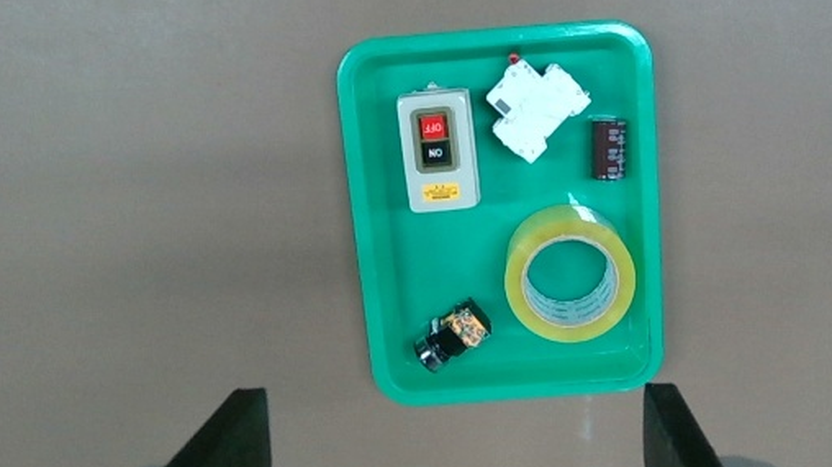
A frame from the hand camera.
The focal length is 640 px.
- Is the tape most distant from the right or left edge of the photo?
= left
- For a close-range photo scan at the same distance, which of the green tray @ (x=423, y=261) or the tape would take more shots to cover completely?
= the green tray
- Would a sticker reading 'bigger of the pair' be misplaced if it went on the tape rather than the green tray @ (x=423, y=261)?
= yes
